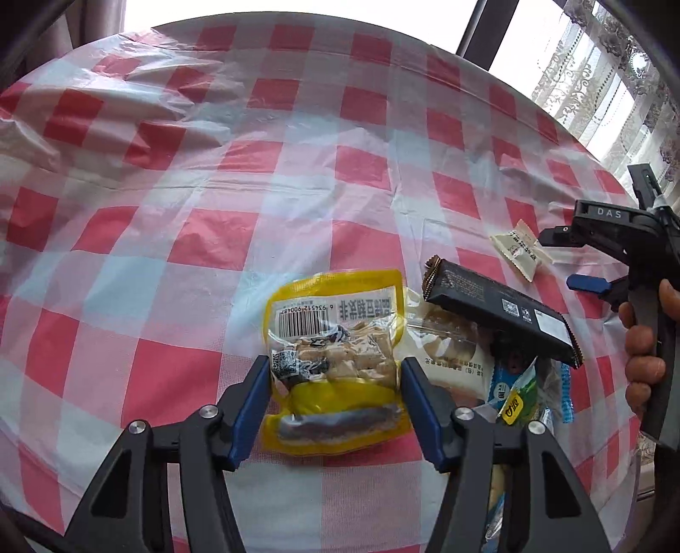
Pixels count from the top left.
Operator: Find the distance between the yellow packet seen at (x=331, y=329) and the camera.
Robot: 11.0 cm
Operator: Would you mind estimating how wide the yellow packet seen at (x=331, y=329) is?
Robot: 5.3 cm
